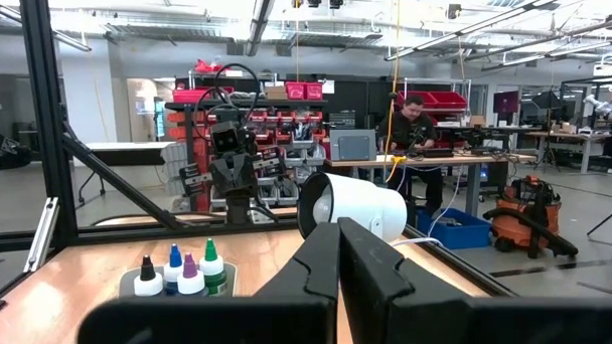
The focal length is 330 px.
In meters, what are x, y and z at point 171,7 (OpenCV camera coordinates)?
(-1.751, -2.143, 4.229)

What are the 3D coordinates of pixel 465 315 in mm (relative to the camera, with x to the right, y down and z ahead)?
(18, 16, 36)

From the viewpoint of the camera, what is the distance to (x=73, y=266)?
59.5 cm

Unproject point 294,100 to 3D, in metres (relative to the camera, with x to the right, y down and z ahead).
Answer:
(-0.081, -0.501, 2.282)

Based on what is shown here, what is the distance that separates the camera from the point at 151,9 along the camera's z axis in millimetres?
4209

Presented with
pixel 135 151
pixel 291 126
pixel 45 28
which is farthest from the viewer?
pixel 135 151

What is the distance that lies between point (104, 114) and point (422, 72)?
16.397ft

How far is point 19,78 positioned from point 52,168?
5.120 meters

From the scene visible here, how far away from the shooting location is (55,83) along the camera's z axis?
0.641 meters

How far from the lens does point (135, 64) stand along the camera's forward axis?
188.62 inches

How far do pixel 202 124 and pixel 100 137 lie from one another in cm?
306.6

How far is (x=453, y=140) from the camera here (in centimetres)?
367.5

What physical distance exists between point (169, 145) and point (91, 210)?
1.386 metres

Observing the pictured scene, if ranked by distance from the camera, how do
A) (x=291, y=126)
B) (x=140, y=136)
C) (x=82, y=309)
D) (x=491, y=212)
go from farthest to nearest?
(x=140, y=136) → (x=491, y=212) → (x=291, y=126) → (x=82, y=309)

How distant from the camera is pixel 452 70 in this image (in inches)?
215.49

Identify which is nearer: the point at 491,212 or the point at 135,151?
the point at 491,212

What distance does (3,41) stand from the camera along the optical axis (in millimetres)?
4201

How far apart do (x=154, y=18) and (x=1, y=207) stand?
2.947m

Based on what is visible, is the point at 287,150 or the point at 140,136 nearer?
the point at 287,150

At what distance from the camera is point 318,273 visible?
6.7 cm

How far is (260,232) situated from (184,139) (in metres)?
2.081

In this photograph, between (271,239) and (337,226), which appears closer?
(337,226)

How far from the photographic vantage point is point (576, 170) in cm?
541.8
